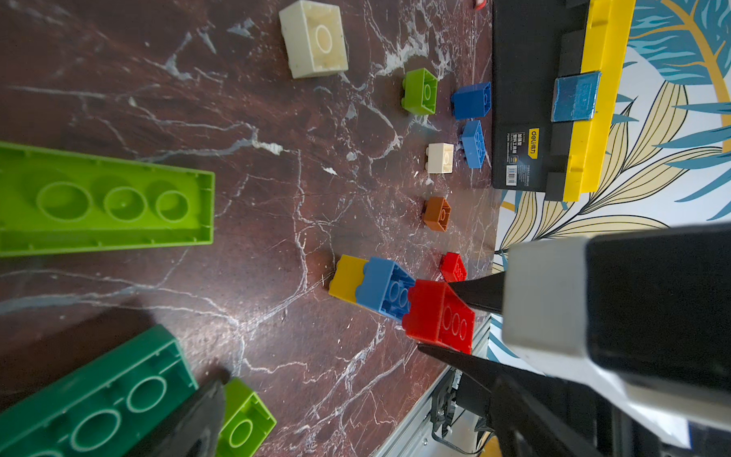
**Question:** What's the depth to the red oblong plastic brick at (437, 317)?
A: 5.9 in
B: 12.9 in
**Answer:** A

**Question:** What's the depth to the yellow brick at (346, 277)?
A: 47.7 in
B: 14.6 in
C: 8.1 in
D: 26.4 in
**Answer:** C

**Question:** how far behind the surface at (105, 328), depth-wise, is the cream brick at (440, 158)?
A: 23.1 in
B: 16.5 in
C: 8.3 in
D: 11.7 in
**Answer:** C

